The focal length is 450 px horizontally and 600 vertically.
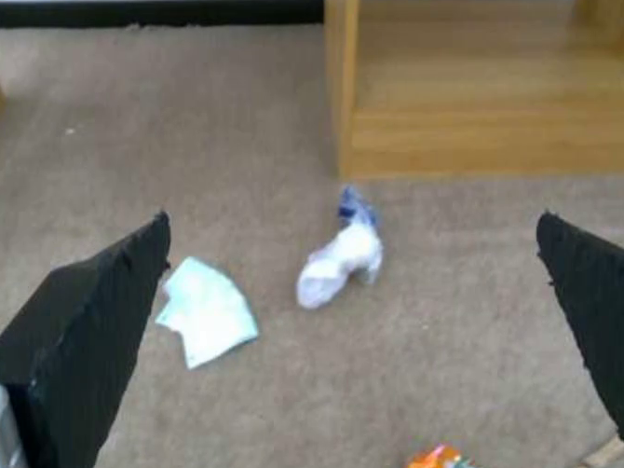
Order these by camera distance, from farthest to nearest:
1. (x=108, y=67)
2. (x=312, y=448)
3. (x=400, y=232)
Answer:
(x=108, y=67) → (x=400, y=232) → (x=312, y=448)

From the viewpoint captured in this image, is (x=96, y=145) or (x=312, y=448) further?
(x=96, y=145)

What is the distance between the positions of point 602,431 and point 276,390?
346 mm

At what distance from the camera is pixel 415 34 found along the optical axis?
2.786ft

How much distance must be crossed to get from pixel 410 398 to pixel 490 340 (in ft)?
0.397

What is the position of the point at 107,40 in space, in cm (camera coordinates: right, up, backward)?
(-47.2, 33.4, -104.2)

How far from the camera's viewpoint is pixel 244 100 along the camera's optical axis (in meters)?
0.881

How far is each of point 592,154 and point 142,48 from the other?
911mm

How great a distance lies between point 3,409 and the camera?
6.8 centimetres

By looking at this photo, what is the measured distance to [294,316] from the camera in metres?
0.560

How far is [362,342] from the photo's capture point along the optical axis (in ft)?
1.758

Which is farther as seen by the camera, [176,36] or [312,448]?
[176,36]

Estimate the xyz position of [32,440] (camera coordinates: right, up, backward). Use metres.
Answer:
(-0.046, -0.025, -0.073)

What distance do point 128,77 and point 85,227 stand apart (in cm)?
36.8

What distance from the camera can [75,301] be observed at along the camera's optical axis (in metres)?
0.085

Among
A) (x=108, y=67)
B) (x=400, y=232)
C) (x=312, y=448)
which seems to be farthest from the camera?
(x=108, y=67)

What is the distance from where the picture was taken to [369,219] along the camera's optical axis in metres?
0.604

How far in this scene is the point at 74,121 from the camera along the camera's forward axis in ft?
2.736

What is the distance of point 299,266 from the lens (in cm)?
61.3

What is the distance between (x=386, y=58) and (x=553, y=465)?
53.8cm

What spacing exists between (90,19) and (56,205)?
0.542 m

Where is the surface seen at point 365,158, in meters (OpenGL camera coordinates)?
(0.083, 0.089, -0.706)

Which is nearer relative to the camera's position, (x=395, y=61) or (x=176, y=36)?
(x=395, y=61)
